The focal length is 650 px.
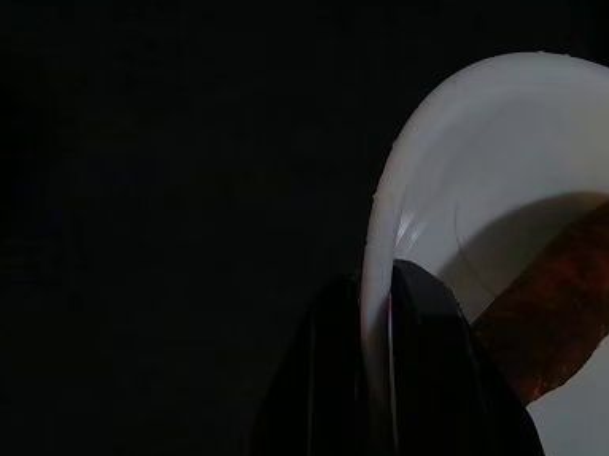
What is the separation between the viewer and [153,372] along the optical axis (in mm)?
618

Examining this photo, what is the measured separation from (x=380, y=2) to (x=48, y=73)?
32.8 centimetres

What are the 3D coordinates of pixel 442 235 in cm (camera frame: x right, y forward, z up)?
(3.1, 14.2, -0.2)

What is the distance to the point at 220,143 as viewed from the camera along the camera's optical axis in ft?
1.985

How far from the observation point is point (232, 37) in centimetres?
59.4

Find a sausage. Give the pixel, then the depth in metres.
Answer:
[573, 286], 0.140 metres

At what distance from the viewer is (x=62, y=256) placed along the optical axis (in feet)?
1.876

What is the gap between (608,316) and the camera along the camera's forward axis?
0.466ft

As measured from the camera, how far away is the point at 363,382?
0.083 meters

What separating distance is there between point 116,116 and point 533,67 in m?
0.492

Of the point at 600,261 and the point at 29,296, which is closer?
the point at 600,261

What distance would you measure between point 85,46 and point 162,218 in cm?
16.8

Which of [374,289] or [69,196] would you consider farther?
[69,196]

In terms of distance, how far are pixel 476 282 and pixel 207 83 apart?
0.484 metres

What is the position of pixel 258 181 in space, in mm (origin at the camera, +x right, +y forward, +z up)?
(-45, 624, 46)

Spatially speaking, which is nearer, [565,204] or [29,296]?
[565,204]

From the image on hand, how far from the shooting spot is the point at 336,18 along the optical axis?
2.049 ft

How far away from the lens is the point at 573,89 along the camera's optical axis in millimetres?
141
